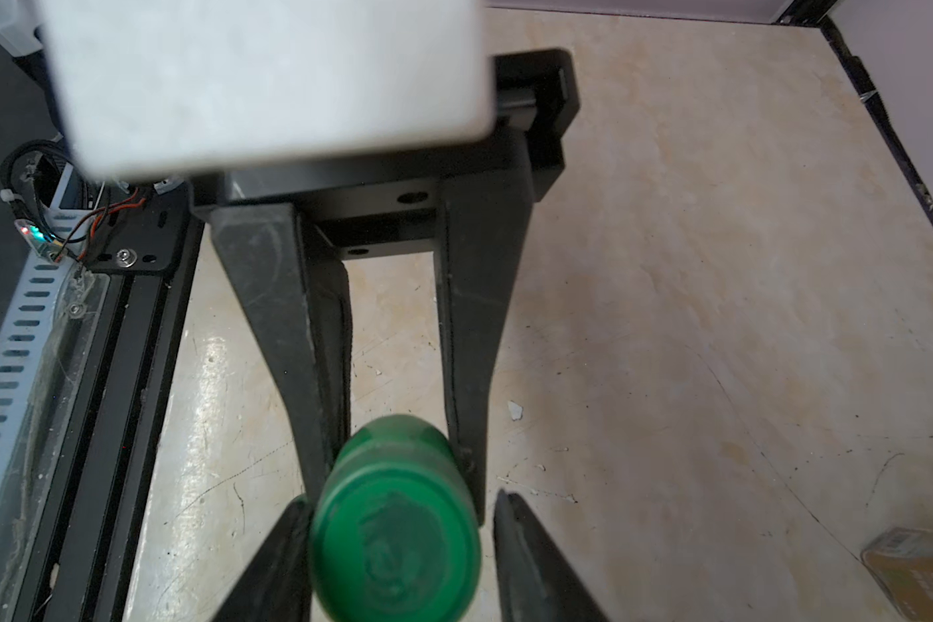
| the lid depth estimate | 8.2 cm. |
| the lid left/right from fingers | Left: 0.2 cm. |
